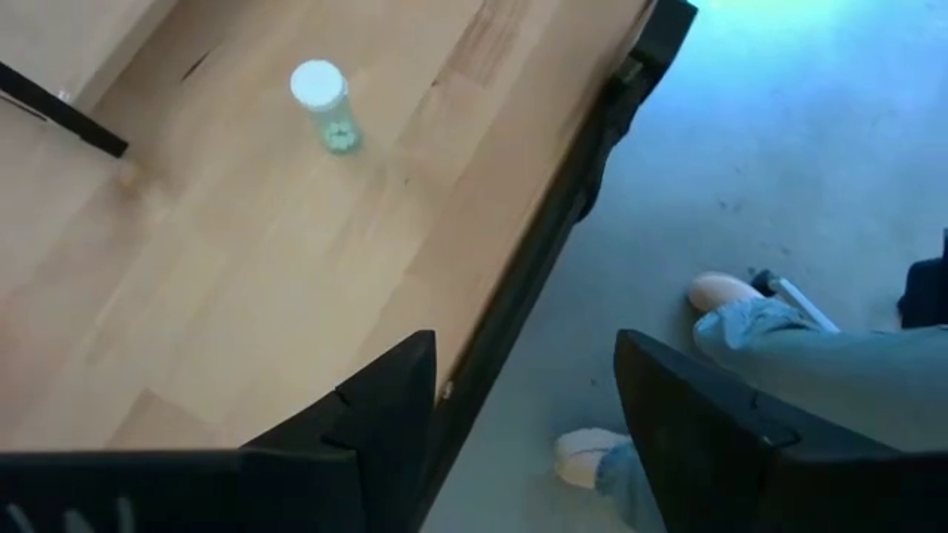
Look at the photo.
Query: How much is the width of the pale green medicine bottle? Reply in plain English.
Result: It's about 2.3 cm across.
Query: Would you say the pale green medicine bottle or the shoe at x=581, y=449 is farther from the camera? Reply in plain English.
Result: I think the shoe.
